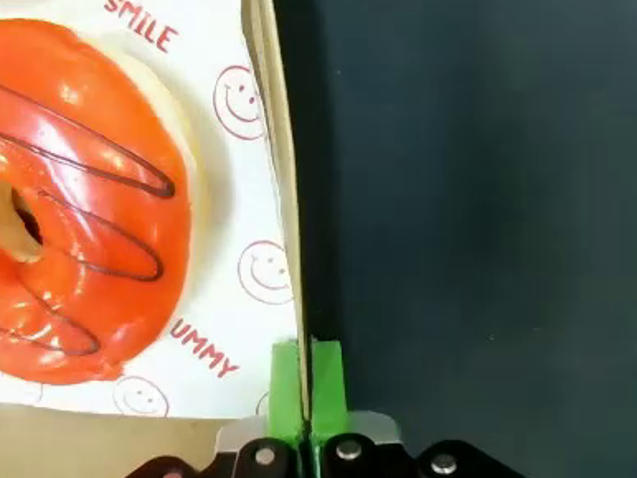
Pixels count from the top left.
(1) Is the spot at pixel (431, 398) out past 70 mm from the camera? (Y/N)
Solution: Y
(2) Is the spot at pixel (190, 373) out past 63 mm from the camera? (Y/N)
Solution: Y
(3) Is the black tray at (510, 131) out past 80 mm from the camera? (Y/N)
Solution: Y
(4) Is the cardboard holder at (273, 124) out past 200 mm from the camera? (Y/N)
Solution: N
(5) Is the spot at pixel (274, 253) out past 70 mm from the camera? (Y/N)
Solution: Y
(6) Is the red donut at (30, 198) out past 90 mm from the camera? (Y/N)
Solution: Y
